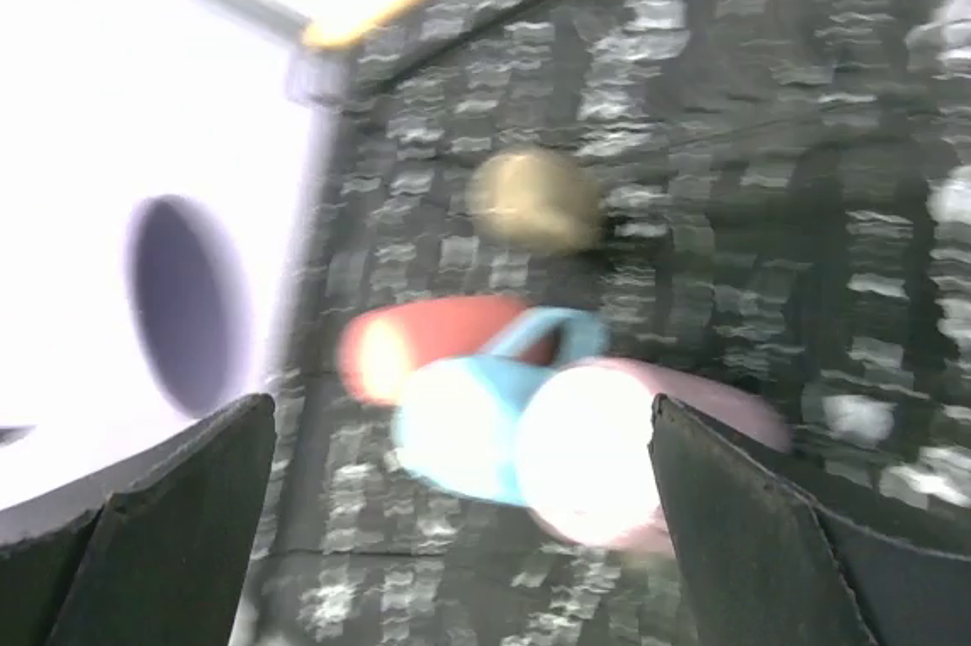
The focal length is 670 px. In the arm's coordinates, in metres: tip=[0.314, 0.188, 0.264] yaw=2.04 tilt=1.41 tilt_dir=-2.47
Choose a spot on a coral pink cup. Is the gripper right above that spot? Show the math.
Coral pink cup: at (584, 473)
Where the gripper would land: (894, 515)
Error right in the image ≈ -0.080 m
Error up in the image ≈ 0.018 m
Image right, in the arm's axes = (cos(yaw), sin(yaw)) = (cos(2.04), sin(2.04)) = (-0.452, 0.892)
Image up, in the arm's axes = (-sin(yaw), cos(yaw)) = (-0.892, -0.452)
Move = error right × image right + error up × image up = -0.080 × (-0.452, 0.892) + 0.018 × (-0.892, -0.452) = (0.020, -0.079) m
Goal = tip + move = (0.314, 0.188) + (0.020, -0.079) = (0.334, 0.109) m
Distance to move = √(0.020² + (-0.079)²) = 0.081 m
Lined up (within 0.02 m)? 0.081 ≥ 0.02, so no
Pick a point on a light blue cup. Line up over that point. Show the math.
Light blue cup: at (464, 402)
Where the gripper would land: (894, 515)
Error right in the image ≈ -0.132 m
Error up in the image ≈ 0.059 m
Image right, in the arm's axes = (cos(yaw), sin(yaw)) = (cos(2.04), sin(2.04)) = (-0.452, 0.892)
Image up, in the arm's axes = (-sin(yaw), cos(yaw)) = (-0.892, -0.452)
Move = error right × image right + error up × image up = -0.132 × (-0.452, 0.892) + 0.059 × (-0.892, -0.452) = (0.007, -0.144) m
Goal = tip + move = (0.314, 0.188) + (0.007, -0.144) = (0.321, 0.044) m
Distance to move = √(0.007² + (-0.144)²) = 0.144 m
Lined up before moving (within 0.02 m)? 0.144 ≥ 0.02, so no
